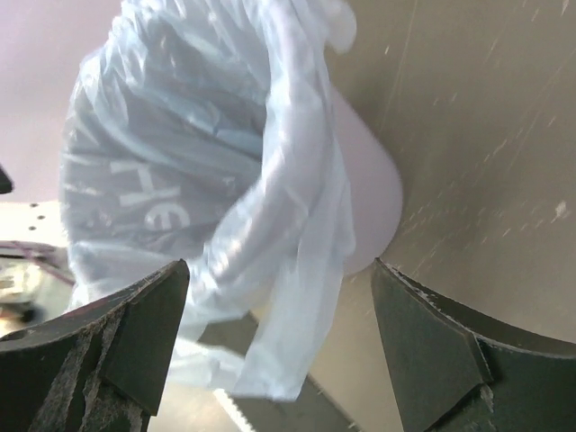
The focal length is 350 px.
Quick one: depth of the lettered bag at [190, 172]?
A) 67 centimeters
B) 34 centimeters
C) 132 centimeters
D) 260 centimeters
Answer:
B
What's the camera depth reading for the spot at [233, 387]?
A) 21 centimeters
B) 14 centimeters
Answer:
A
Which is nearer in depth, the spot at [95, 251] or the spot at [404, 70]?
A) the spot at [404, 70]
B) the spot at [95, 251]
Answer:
B
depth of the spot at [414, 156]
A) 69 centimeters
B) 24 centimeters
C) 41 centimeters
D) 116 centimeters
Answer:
C
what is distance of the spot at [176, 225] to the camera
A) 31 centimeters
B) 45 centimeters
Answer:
A
